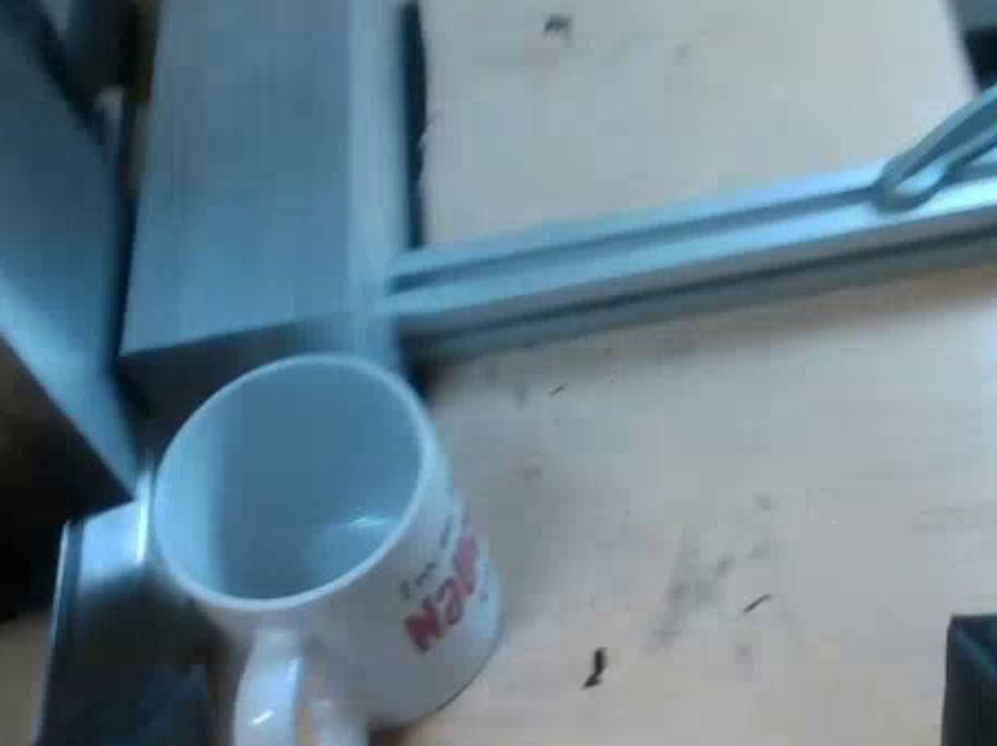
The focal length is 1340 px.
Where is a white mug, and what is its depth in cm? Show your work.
Pixel: (311, 522)
Endpoints: (253, 372), (385, 725)
Span in pixels = √((385 - 253)² + (725 - 372)²) = 377 px
Actual span ≈ 11.6 cm
Depth = focal length · actual span / span in pixels = 1340 · 11.6 / 377 = 41.2 cm
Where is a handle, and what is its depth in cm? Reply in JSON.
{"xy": [300, 731], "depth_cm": 36.4}
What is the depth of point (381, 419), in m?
0.394
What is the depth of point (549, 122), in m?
0.568
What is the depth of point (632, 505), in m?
0.457
